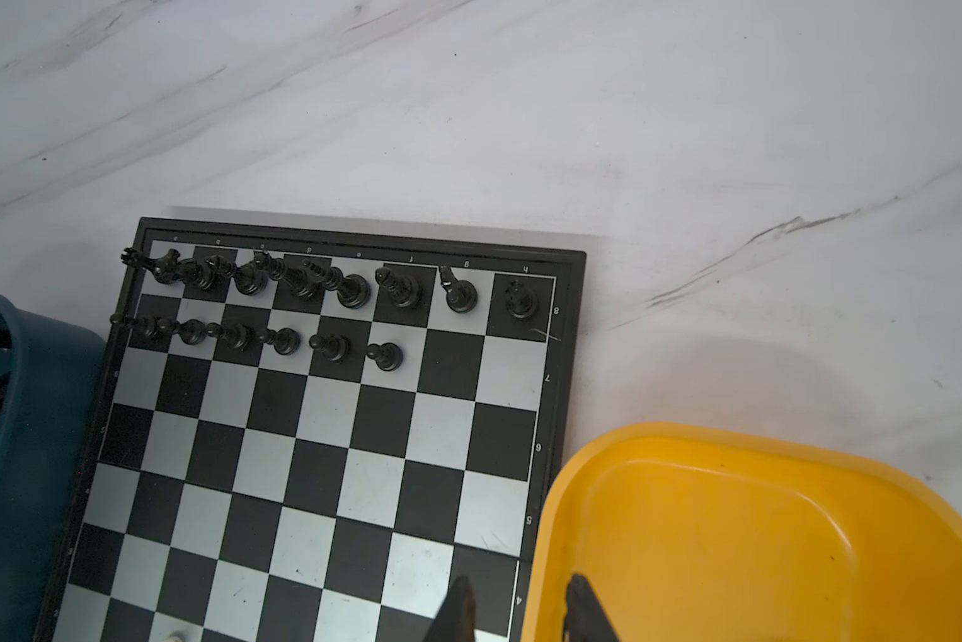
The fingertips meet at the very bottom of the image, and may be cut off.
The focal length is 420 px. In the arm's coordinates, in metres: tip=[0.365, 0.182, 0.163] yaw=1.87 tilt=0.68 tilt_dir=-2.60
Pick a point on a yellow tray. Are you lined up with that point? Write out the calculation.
Yellow tray: at (748, 547)
Spot straight below the gripper: (550, 527)
Gap right in the picture: about 0.095 m
Gap up in the picture: about -0.018 m
Picture right, in the arm's axes = (cos(yaw), sin(yaw)) = (cos(1.87), sin(1.87)) = (-0.295, 0.956)
Picture up, in the arm's axes = (-sin(yaw), cos(yaw)) = (-0.956, -0.295)
Move = gap right * picture right + gap up * picture up = 0.095 * (-0.295, 0.956) + (-0.018) * (-0.956, -0.295) = (-0.011, 0.096) m
Goal = tip + move = (0.365, 0.182) + (-0.011, 0.096) = (0.354, 0.278) m
Distance to move = sqrt((-0.011)^2 + 0.096^2) = 0.097 m
Lined up (within 0.02 m)? 0.097 >= 0.02, so no
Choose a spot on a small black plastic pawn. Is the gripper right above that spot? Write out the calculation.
Small black plastic pawn: at (332, 345)
Spot straight below the gripper: (550, 527)
Gap right in the picture: about -0.128 m
Gap up in the picture: about 0.086 m
Picture right, in the arm's axes = (cos(yaw), sin(yaw)) = (cos(1.87), sin(1.87)) = (-0.295, 0.956)
Picture up, in the arm's axes = (-sin(yaw), cos(yaw)) = (-0.956, -0.295)
Move = gap right * picture right + gap up * picture up = -0.128 * (-0.295, 0.956) + 0.086 * (-0.956, -0.295) = (-0.044, -0.148) m
Goal = tip + move = (0.365, 0.182) + (-0.044, -0.148) = (0.321, 0.034) m
Distance to move = sqrt((-0.044)^2 + (-0.148)^2) = 0.154 m
Lined up (within 0.02 m)? 0.154 >= 0.02, so no
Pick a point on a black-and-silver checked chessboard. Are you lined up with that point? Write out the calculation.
Black-and-silver checked chessboard: at (294, 490)
Spot straight below the gripper: (550, 527)
Gap right in the picture: about -0.156 m
Gap up in the picture: about 0.007 m
Picture right, in the arm's axes = (cos(yaw), sin(yaw)) = (cos(1.87), sin(1.87)) = (-0.295, 0.956)
Picture up, in the arm's axes = (-sin(yaw), cos(yaw)) = (-0.956, -0.295)
Move = gap right * picture right + gap up * picture up = -0.156 * (-0.295, 0.956) + 0.007 * (-0.956, -0.295) = (0.039, -0.151) m
Goal = tip + move = (0.365, 0.182) + (0.039, -0.151) = (0.404, 0.031) m
Distance to move = sqrt(0.039^2 + (-0.151)^2) = 0.156 m
Lined up (within 0.02 m)? 0.156 >= 0.02, so no
